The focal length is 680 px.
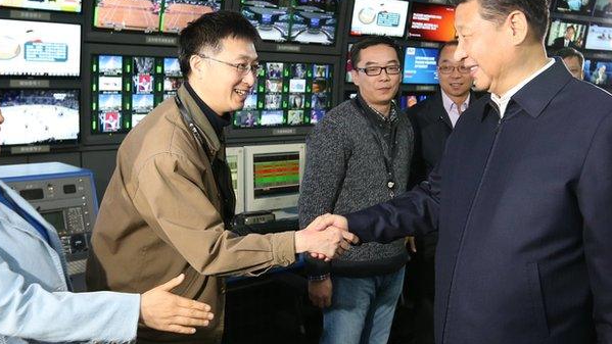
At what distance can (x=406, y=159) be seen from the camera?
245cm

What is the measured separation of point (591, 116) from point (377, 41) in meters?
1.31

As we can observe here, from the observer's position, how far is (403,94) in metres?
5.64

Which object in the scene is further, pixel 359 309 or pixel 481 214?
pixel 359 309

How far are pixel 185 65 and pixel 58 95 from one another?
6.99 feet

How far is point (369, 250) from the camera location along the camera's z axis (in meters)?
2.28

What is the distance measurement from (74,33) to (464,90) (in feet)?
6.99

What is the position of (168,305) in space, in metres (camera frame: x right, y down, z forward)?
(-0.28, 0.28, 1.39)

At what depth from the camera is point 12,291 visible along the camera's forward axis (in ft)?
4.10

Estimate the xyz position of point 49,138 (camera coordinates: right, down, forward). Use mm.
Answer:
(-1424, -187, 3740)

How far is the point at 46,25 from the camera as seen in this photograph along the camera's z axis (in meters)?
3.60

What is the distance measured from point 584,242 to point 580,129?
0.22 metres

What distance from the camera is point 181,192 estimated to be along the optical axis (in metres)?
1.62

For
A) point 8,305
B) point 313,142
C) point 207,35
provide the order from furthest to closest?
point 313,142 → point 207,35 → point 8,305

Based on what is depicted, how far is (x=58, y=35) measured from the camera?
3.66 meters

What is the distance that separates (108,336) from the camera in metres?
1.34

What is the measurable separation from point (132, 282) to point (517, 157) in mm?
990

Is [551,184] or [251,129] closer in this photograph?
[551,184]

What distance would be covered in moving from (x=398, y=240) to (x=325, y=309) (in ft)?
1.15

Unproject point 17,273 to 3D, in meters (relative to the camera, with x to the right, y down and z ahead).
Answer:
(-0.57, 0.20, 1.33)

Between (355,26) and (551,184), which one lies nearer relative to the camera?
(551,184)

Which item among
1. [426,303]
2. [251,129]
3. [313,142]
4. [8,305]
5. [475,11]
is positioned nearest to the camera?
[8,305]

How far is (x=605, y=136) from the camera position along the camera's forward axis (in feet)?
4.26
